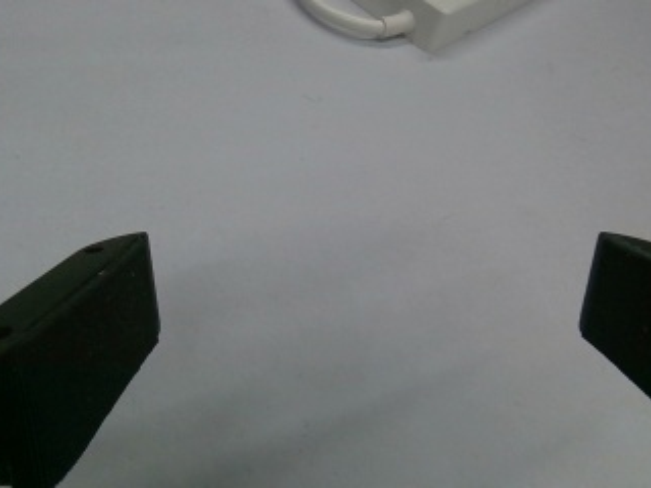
Tell me how much more distant point column 609, row 98 is than point column 495, row 283. Give it in centimeters. 9.9 cm farther.
How much distance lies between point column 609, row 98 and point column 342, row 405, point to point? Give it in centimeters. My estimate is 25.4 cm.
From the viewpoint of this shot, is point column 601, row 267 under 4.9 cm away? No.
